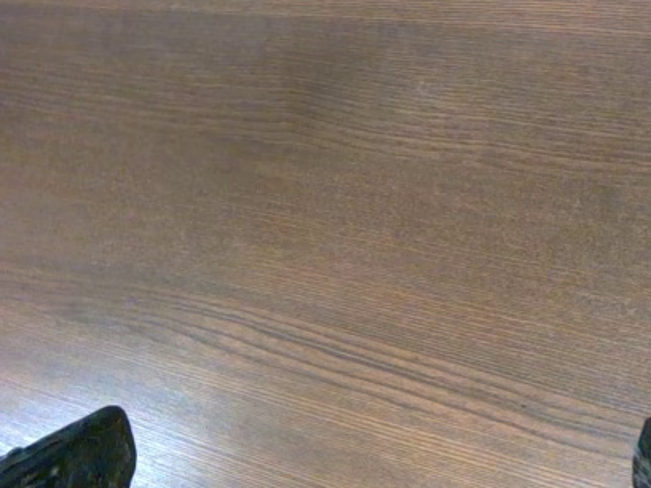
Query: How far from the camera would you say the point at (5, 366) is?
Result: 18.2 in, roughly.
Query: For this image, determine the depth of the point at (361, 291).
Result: 14.4 in.
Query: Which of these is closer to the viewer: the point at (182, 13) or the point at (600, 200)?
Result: The closer one is the point at (600, 200).
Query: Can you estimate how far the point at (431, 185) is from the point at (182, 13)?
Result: Roughly 10.8 in.
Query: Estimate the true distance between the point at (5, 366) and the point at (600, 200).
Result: Around 19.1 in, point to point.
